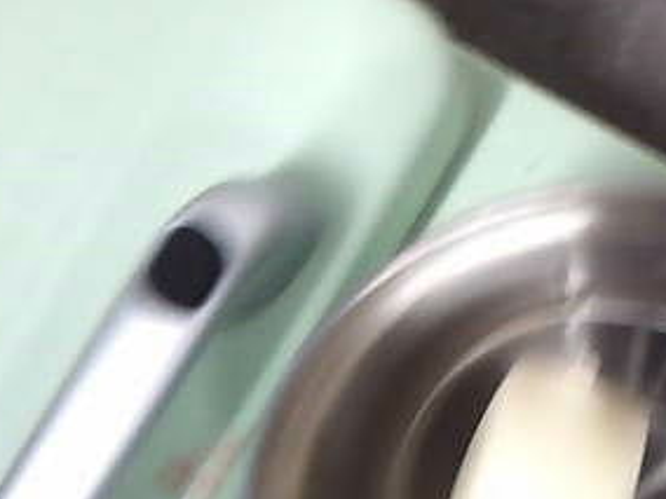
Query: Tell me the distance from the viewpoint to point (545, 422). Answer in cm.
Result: about 21.7 centimeters
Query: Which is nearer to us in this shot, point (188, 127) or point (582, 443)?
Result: point (582, 443)
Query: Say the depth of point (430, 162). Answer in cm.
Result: about 27.2 centimeters
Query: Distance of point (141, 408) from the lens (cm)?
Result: about 23.6 centimeters
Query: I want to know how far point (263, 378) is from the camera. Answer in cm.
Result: about 26.8 centimeters
